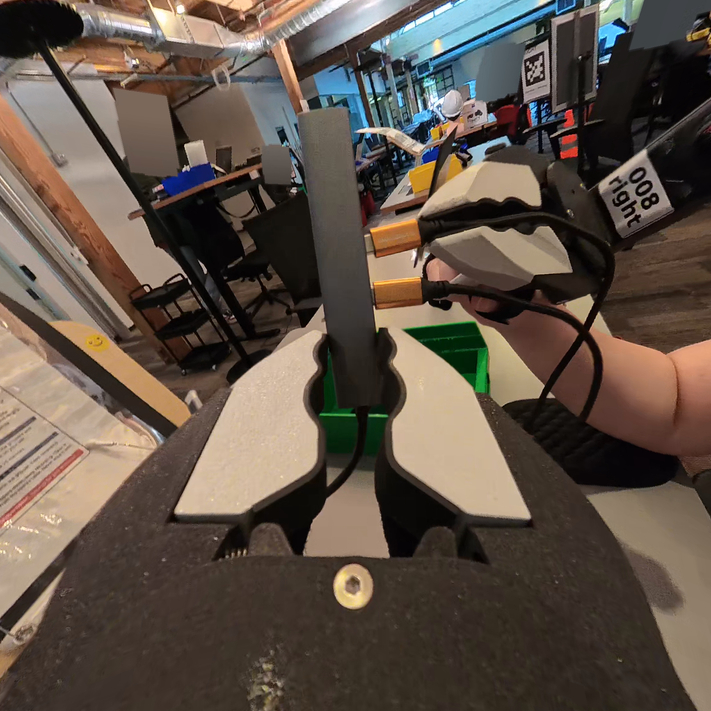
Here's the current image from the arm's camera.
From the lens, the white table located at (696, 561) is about 29.3 centimetres away.
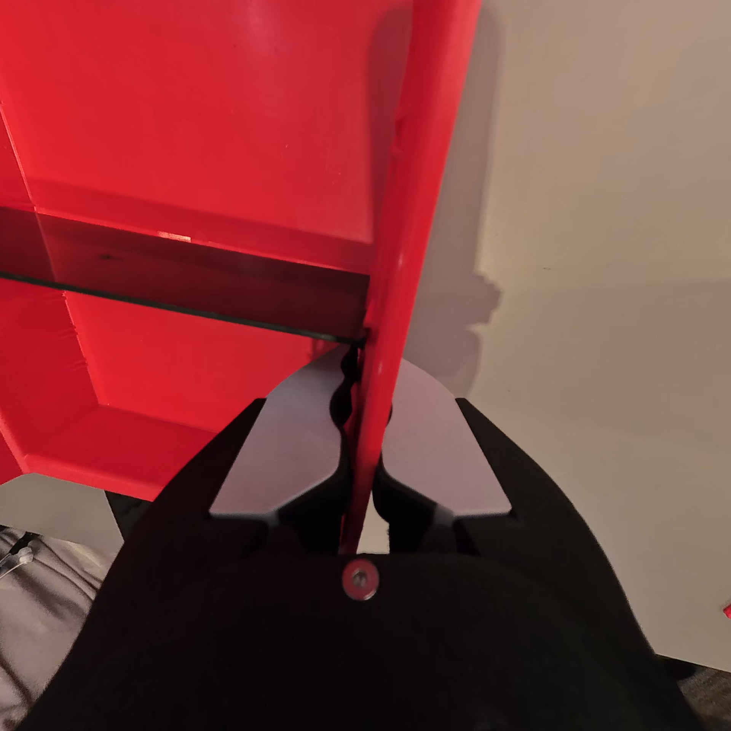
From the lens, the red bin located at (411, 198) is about 5.7 centimetres away.
